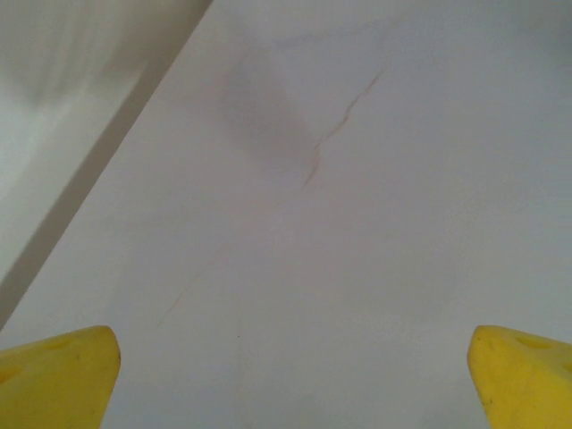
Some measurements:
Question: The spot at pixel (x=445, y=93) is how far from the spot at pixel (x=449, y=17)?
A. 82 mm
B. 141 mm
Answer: A

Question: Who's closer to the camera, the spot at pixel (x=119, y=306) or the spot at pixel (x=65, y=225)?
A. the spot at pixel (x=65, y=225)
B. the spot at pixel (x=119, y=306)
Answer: B

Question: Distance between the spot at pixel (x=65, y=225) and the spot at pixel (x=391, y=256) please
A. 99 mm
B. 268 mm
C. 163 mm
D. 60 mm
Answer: B

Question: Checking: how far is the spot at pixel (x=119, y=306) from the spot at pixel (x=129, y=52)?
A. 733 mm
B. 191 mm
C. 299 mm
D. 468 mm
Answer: C

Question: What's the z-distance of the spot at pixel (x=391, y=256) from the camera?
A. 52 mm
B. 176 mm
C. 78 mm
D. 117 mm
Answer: B

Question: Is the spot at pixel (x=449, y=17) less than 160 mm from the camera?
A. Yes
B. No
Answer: B

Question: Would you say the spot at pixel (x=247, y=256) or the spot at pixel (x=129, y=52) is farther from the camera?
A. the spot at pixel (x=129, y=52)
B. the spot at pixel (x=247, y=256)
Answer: A

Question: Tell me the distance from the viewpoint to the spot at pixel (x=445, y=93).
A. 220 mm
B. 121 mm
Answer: A

